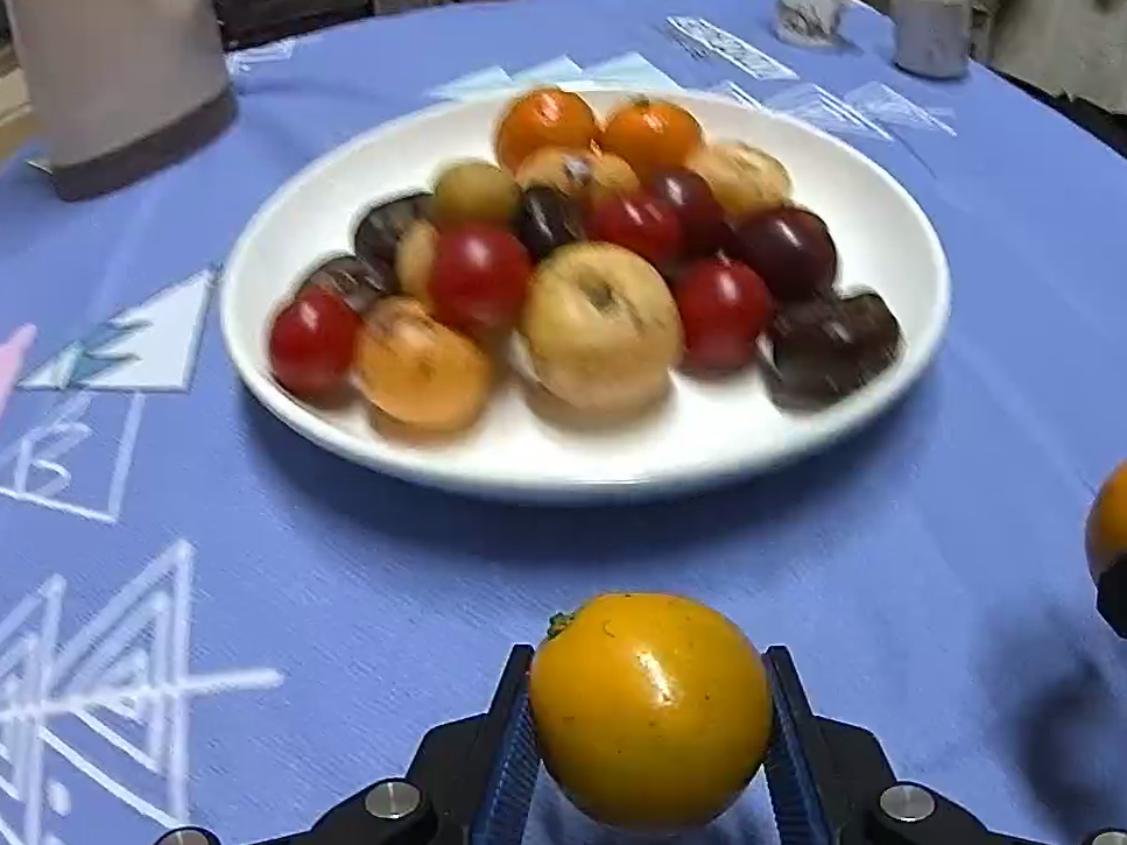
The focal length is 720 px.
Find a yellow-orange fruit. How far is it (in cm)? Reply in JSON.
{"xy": [650, 706], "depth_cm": 9.2}
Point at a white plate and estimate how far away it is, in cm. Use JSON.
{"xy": [918, 252], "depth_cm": 23.9}
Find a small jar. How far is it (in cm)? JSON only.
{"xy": [930, 19], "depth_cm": 44.3}
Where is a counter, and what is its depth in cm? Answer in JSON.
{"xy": [1058, 345], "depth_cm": 26.0}
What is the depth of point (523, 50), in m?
0.474
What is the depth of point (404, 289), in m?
0.215
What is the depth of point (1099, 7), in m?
1.146
